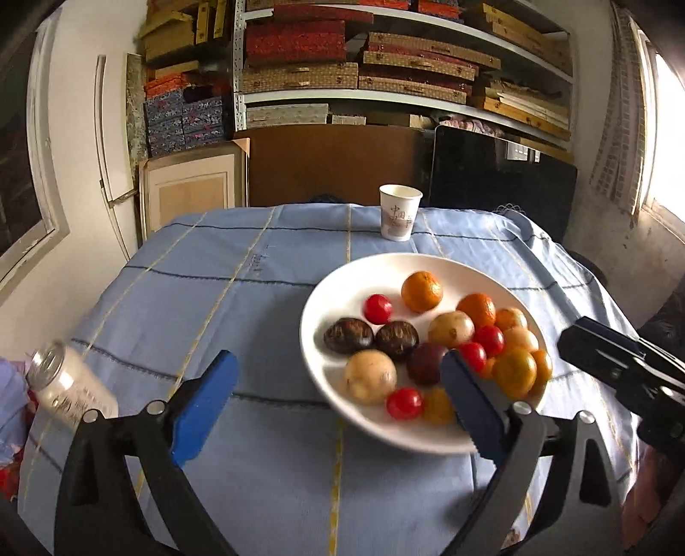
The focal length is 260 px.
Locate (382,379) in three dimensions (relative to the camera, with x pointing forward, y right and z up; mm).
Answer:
(189, 33, -74)

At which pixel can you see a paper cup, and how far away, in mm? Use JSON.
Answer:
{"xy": [400, 212], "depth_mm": 409}

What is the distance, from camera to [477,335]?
216 millimetres

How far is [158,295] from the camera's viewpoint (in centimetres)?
30.4

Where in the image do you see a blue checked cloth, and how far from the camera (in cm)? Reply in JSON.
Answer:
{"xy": [213, 278], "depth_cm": 34.5}

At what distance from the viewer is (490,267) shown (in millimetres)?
388

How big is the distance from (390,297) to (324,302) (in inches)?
3.44

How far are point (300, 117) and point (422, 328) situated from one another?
1187 millimetres

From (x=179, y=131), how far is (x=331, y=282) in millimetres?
1425

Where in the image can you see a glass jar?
(64, 381)

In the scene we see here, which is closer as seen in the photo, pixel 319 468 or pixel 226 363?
pixel 226 363

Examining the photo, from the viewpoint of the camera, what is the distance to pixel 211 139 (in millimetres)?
1117

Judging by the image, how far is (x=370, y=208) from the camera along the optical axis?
1.787 feet

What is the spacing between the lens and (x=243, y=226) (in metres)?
0.482

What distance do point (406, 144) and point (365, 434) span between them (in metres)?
1.227

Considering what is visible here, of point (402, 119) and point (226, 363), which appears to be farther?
point (402, 119)

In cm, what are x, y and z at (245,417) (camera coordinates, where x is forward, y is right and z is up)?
(19.1, -7.8, -11.4)

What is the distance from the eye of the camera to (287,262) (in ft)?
1.250

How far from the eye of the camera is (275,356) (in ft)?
0.810

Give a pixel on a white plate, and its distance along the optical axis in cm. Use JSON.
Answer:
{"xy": [325, 300], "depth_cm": 27.2}

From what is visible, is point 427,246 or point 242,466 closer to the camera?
point 242,466
